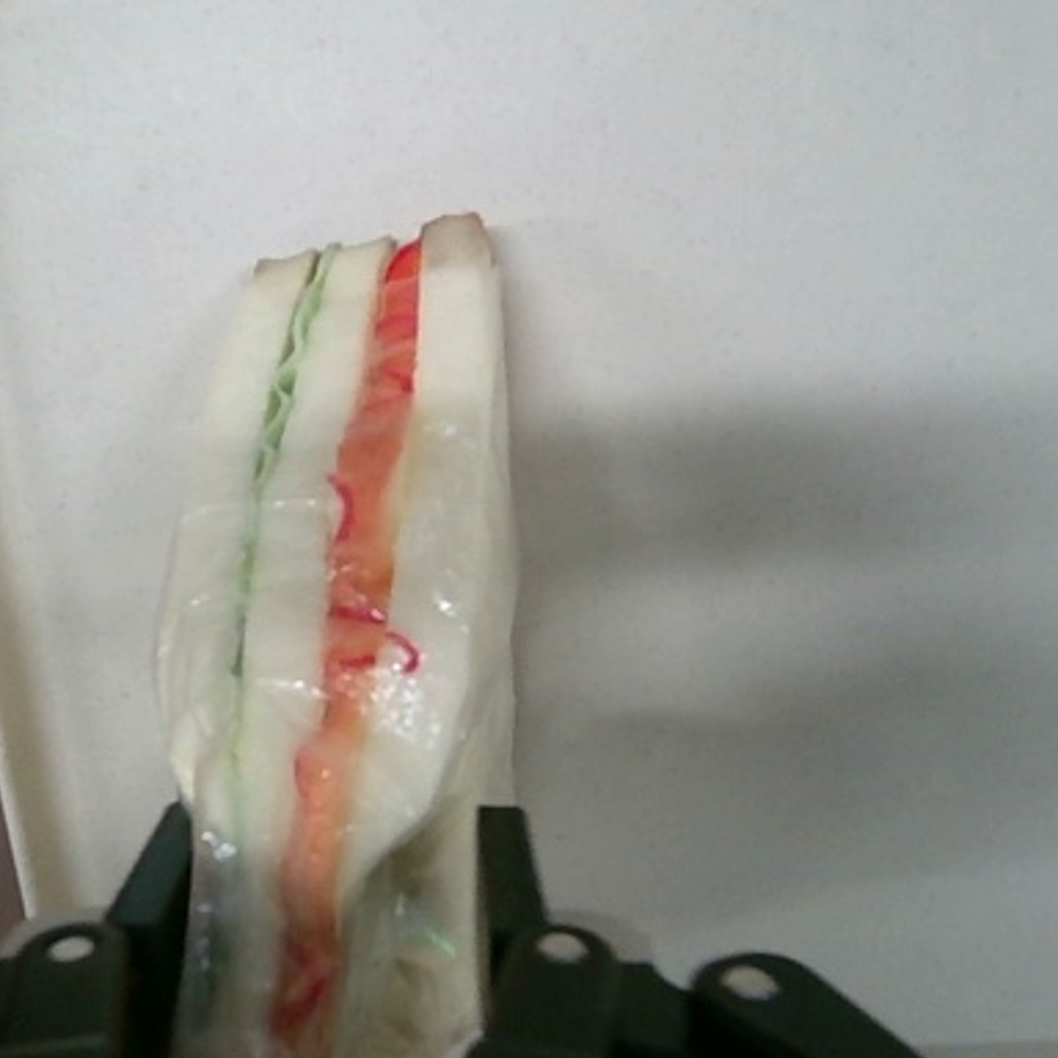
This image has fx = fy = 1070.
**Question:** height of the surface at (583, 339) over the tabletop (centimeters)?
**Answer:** 0.0

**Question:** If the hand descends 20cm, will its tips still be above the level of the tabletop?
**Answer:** No

